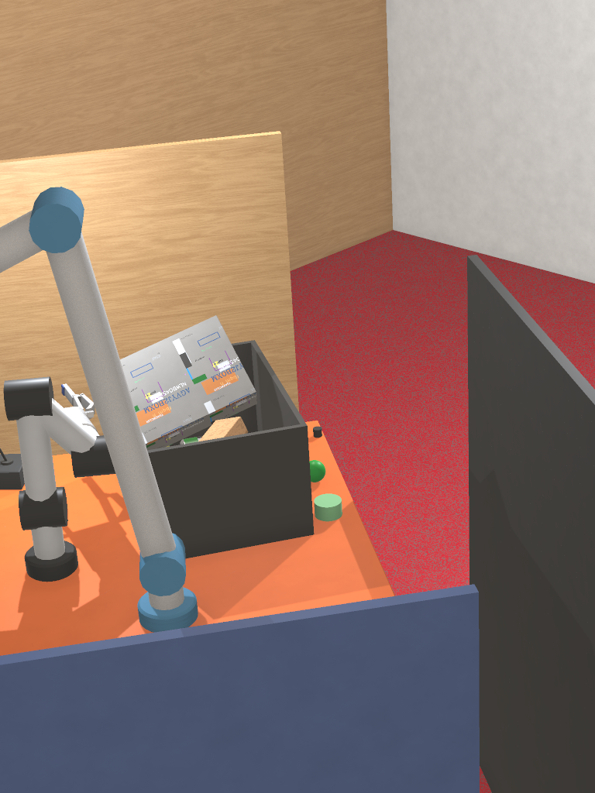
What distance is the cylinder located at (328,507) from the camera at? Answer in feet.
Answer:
~8.6 ft
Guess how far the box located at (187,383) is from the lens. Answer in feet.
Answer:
~8.7 ft
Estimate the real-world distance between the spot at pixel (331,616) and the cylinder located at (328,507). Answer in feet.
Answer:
~2.5 ft
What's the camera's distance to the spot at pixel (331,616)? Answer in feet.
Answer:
~6.1 ft
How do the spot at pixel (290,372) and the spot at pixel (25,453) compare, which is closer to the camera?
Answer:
the spot at pixel (25,453)
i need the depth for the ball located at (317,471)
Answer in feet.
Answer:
~9.0 ft
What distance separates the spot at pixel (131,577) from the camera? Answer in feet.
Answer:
~8.2 ft
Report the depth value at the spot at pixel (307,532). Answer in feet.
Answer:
~8.5 ft
